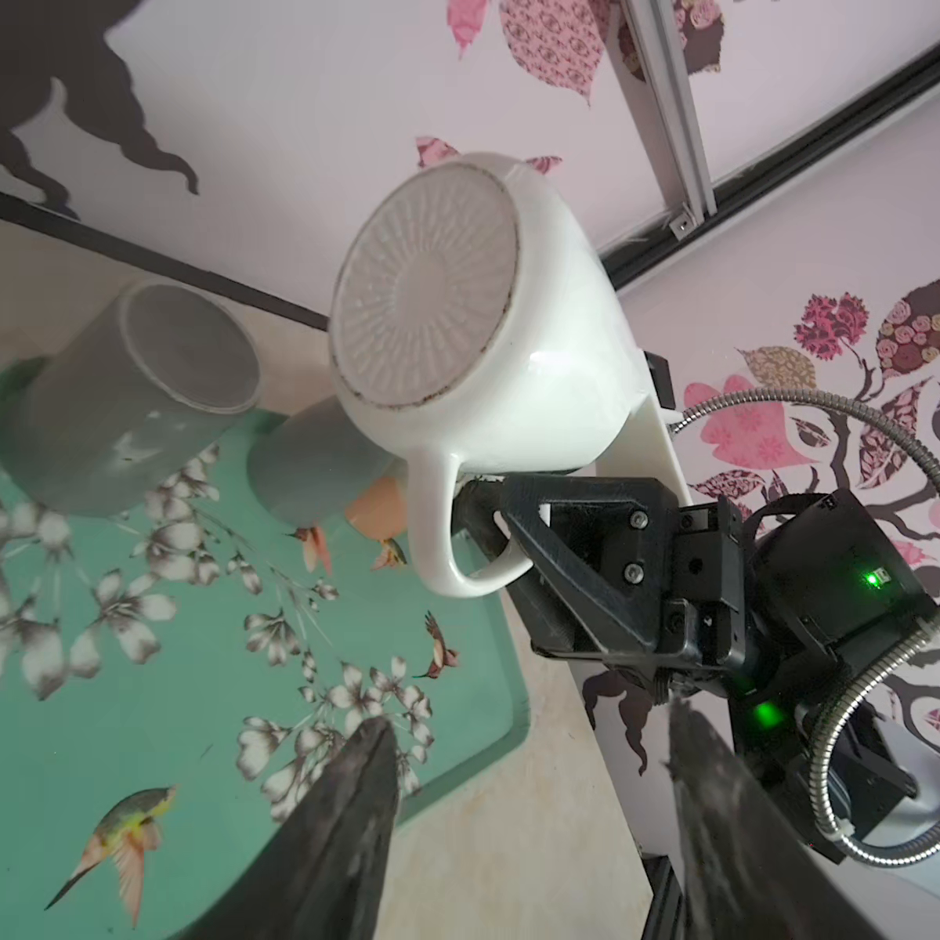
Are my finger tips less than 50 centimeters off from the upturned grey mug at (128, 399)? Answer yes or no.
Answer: Yes
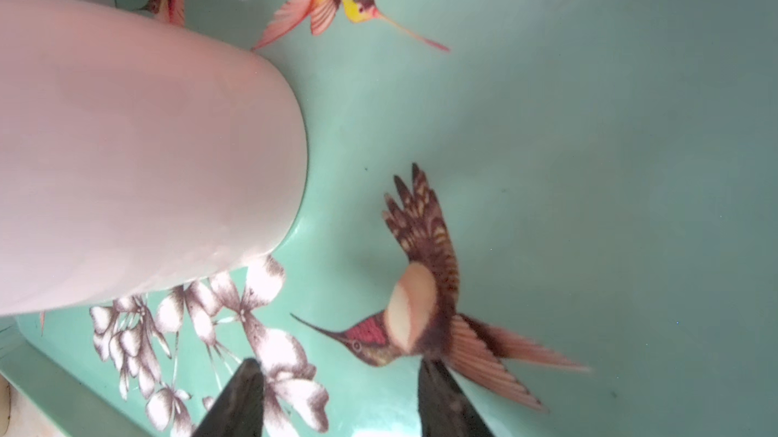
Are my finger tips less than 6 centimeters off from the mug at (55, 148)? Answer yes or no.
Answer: No
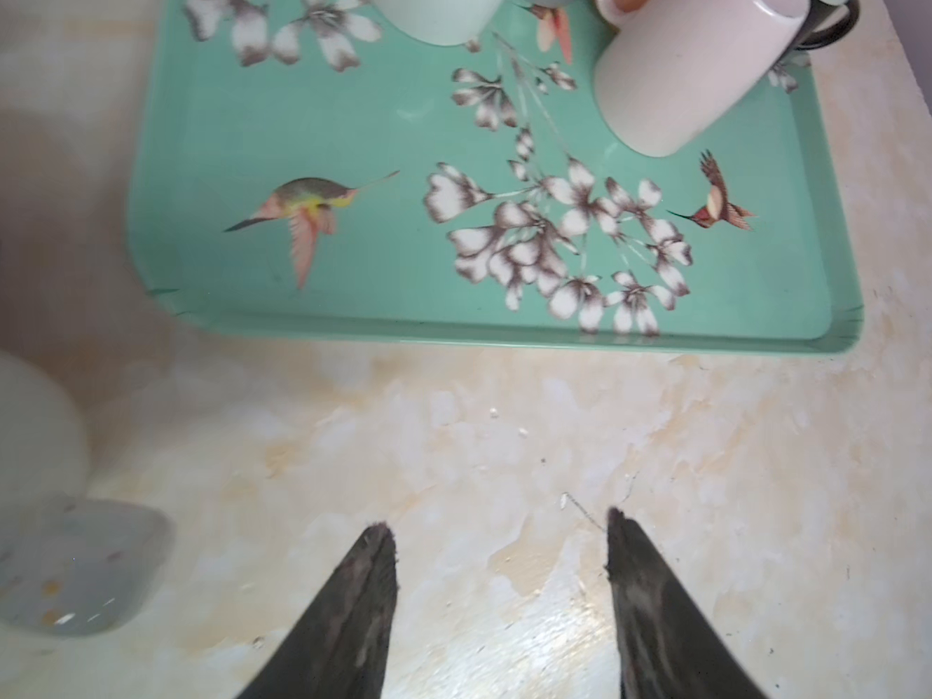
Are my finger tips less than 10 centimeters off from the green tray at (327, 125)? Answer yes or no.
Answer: No
